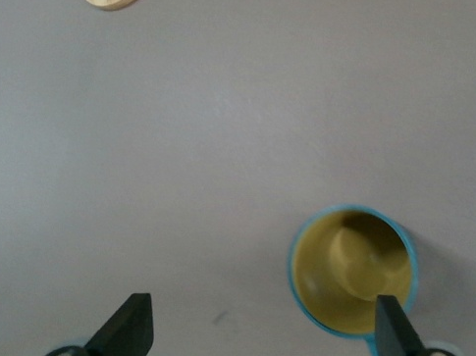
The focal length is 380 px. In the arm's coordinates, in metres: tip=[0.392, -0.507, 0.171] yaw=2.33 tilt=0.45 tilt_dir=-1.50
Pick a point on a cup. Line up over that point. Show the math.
Cup: at (350, 254)
Spot straight below the gripper: (349, 281)
Offset right in the picture ≈ 0.002 m
Offset up in the picture ≈ 0.023 m
Picture right, in the arm's axes = (cos(yaw), sin(yaw)) = (cos(2.33), sin(2.33)) = (-0.688, 0.725)
Picture up, in the arm's axes = (-sin(yaw), cos(yaw)) = (-0.725, -0.688)
Move = offset right × picture right + offset up × picture up = 0.002 × (-0.688, 0.725) + 0.023 × (-0.725, -0.688) = (-0.018, -0.014) m
Target = tip + move = (0.392, -0.507) + (-0.018, -0.014) = (0.374, -0.521) m
Distance to move = √((-0.018)² + (-0.014)²) = 0.023 m
Lined up already (within 0.02 m)? 0.023 ≥ 0.02, so no
